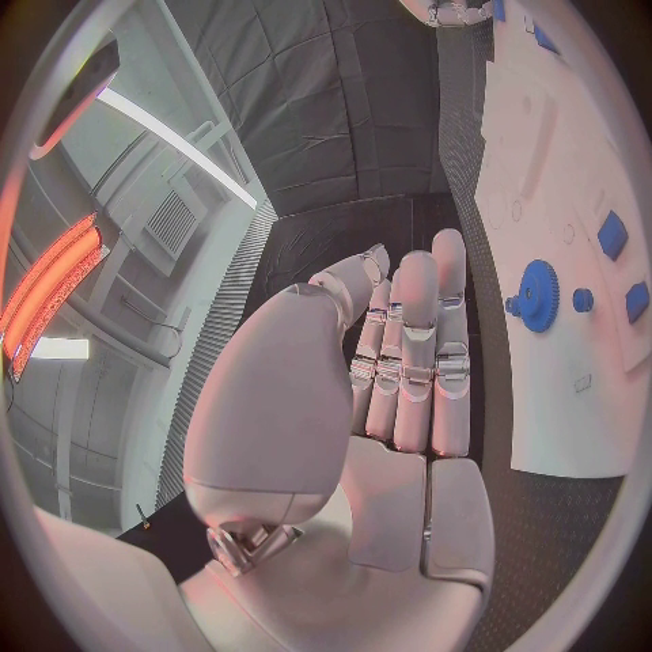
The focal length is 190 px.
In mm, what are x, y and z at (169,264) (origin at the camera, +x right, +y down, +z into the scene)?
(-1447, -470, 1269)

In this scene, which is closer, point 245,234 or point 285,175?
point 285,175

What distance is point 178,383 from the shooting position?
3.486ft

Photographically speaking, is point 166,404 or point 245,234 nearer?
point 166,404

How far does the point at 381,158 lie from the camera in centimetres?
89.0

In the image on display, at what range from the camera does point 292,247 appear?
1127 mm

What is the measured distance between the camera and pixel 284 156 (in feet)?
3.22

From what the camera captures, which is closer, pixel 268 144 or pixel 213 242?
pixel 268 144

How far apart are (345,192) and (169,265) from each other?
1.59 metres

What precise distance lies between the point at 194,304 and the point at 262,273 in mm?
741

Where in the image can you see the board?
(542, 151)

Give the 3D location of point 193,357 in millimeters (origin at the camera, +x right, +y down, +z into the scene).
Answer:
(-937, 163, 1076)

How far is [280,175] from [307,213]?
0.29 metres

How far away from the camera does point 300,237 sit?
1.15 metres

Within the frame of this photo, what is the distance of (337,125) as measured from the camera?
2.620 ft

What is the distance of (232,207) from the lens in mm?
1803

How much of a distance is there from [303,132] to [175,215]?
1.38m

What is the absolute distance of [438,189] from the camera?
0.93m

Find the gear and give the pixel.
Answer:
(538, 294)
